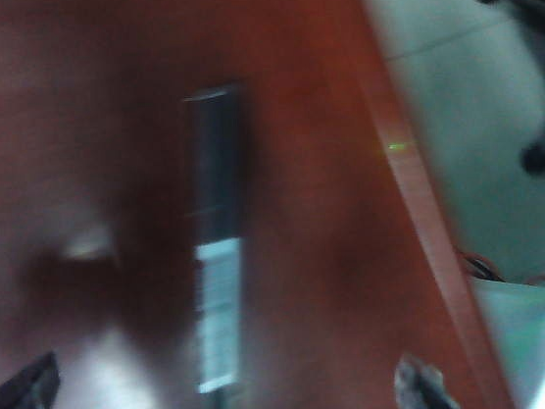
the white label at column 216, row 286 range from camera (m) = 0.176
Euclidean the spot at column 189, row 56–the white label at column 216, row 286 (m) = 0.091
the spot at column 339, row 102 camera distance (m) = 0.186
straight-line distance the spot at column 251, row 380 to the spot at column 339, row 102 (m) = 0.119
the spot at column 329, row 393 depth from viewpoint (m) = 0.185
